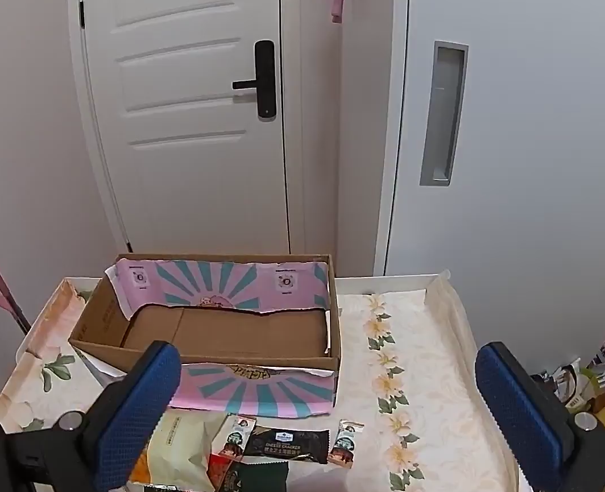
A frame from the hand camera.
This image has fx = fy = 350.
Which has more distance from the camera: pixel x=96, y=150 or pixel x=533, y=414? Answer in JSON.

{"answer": "pixel x=96, y=150"}

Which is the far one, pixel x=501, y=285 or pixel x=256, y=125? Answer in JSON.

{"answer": "pixel x=256, y=125"}

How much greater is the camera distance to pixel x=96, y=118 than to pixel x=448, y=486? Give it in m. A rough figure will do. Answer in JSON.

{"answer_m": 0.85}

